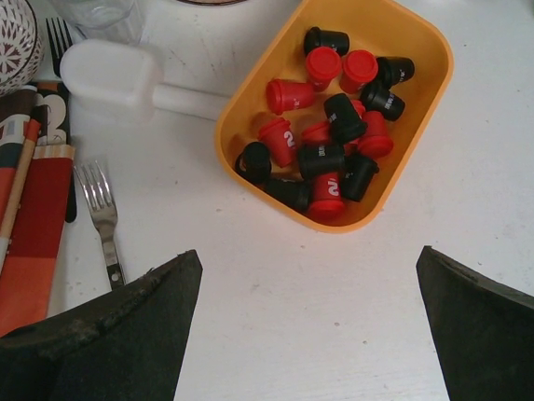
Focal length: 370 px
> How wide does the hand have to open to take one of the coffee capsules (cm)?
Approx. 2.8cm.
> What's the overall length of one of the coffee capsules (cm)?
Approx. 4.7cm.
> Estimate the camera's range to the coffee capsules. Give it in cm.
Approx. 33.9cm.
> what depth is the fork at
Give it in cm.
Approx. 35.1cm.
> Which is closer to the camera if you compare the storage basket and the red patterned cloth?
The red patterned cloth.
